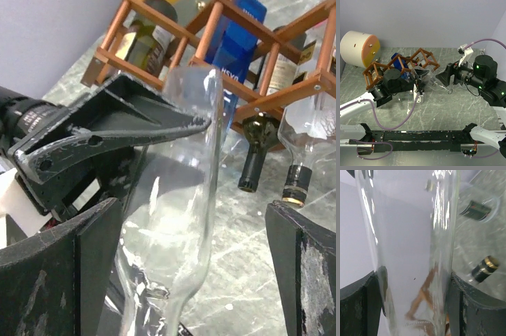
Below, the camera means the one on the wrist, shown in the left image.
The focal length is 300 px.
Distance from the claw tips to the dark bottle at (257, 139) is estimated at 34.7 cm.
Checking the blue bottle at (240, 42) against the rack at (316, 85), the one nearer my gripper is the rack.
